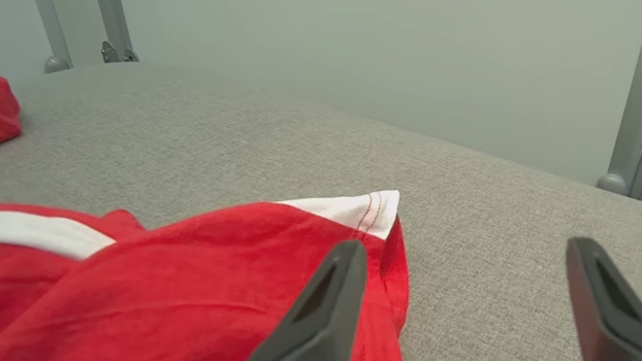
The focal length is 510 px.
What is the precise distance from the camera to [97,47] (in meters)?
1.042

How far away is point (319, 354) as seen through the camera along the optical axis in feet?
0.277

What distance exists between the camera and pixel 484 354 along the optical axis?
0.694 feet

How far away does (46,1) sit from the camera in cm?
95.5

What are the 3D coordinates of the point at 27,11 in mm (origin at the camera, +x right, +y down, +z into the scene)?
(-452, -264, 939)

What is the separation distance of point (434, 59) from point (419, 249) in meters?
0.477

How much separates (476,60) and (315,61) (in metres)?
0.271

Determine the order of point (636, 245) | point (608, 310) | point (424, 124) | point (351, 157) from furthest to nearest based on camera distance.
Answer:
point (424, 124) > point (351, 157) > point (636, 245) > point (608, 310)

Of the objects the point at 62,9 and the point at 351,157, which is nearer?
the point at 351,157

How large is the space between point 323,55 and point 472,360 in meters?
0.663

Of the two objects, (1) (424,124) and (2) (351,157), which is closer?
(2) (351,157)

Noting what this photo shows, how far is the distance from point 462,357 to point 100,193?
0.249 metres

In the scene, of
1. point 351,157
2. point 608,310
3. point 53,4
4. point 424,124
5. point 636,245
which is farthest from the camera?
point 53,4

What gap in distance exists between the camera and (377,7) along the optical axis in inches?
28.31

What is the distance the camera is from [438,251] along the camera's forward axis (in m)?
0.276

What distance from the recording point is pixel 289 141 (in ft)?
1.343

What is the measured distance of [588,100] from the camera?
0.584 metres

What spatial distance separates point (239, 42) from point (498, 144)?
467 millimetres

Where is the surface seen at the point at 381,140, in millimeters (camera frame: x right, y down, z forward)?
(49, -32, 415)

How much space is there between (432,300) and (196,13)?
0.812 metres

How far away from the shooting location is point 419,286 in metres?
0.252

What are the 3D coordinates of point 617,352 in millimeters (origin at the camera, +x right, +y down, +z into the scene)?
(47, 27, 72)

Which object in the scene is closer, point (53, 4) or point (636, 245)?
point (636, 245)
